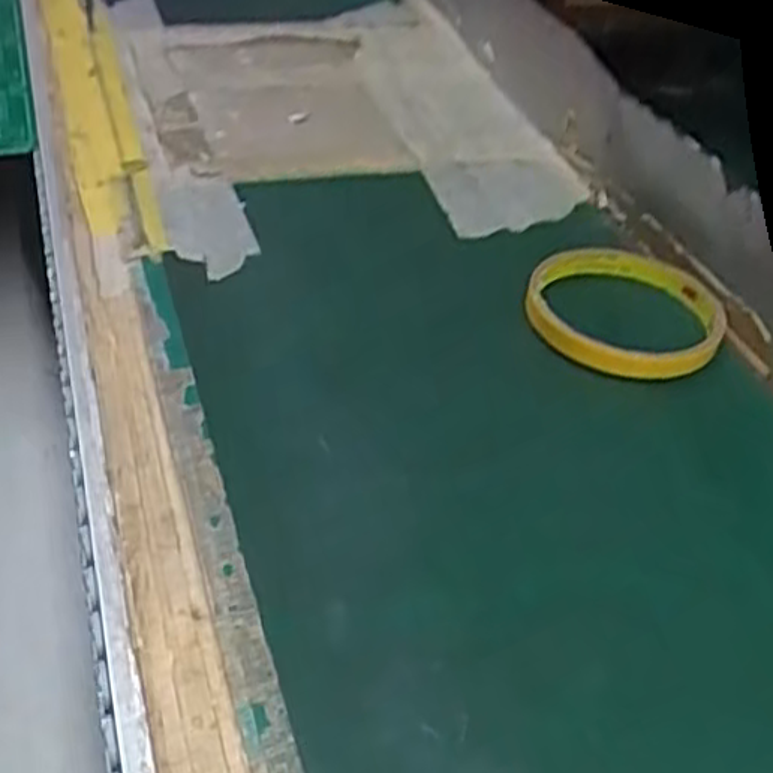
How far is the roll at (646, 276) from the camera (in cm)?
42.4
